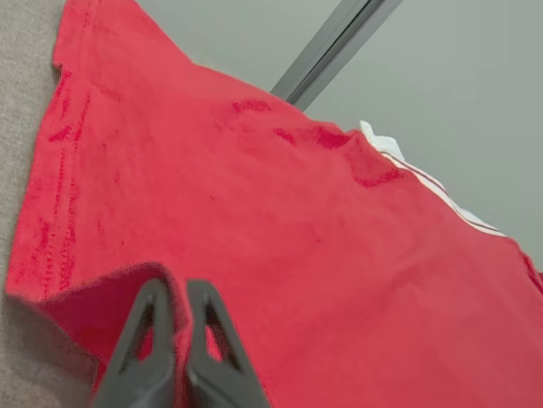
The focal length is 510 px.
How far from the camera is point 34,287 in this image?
0.461ft

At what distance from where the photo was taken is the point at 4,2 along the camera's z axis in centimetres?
24.3

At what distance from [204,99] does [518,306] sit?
0.803 ft

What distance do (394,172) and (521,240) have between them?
2.268 feet

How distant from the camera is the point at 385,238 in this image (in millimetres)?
290

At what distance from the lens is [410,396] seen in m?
0.214

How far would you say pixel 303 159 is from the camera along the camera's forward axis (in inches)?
11.72

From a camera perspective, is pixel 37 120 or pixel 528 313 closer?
pixel 37 120

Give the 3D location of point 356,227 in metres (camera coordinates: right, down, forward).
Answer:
(0.043, 0.013, 0.277)

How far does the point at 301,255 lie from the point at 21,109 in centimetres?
13.2

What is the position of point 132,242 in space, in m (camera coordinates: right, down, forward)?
(-0.048, 0.014, 0.173)

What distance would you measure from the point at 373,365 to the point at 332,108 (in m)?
0.574

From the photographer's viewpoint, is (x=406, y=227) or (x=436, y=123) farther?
(x=436, y=123)

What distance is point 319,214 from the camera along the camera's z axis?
26.2 centimetres

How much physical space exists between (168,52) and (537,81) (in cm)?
63.5

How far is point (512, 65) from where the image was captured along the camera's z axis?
29.02 inches

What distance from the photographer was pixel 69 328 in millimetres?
131

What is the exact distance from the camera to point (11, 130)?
18.0 cm

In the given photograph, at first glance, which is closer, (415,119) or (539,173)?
(415,119)

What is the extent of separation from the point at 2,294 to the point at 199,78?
7.04 inches

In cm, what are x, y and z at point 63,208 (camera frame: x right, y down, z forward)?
(-6.9, 0.2, 16.4)

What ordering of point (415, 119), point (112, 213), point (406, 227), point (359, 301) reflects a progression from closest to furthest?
1. point (112, 213)
2. point (359, 301)
3. point (406, 227)
4. point (415, 119)

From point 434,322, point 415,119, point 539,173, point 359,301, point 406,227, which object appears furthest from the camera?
point 539,173
